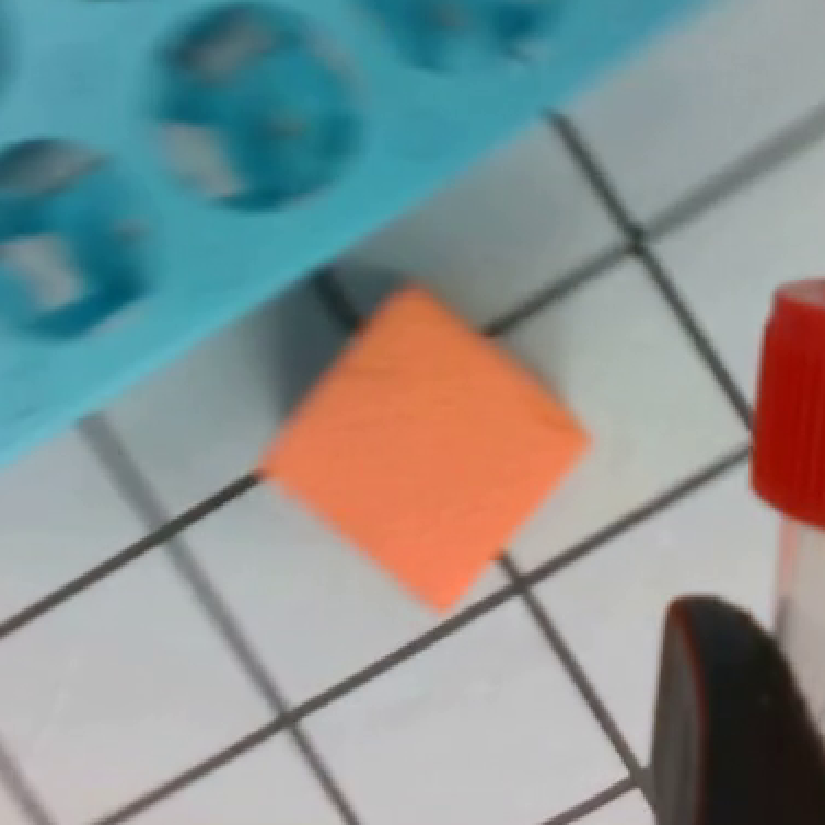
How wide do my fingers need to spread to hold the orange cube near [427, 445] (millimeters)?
36 mm
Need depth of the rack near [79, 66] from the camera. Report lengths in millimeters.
172 mm
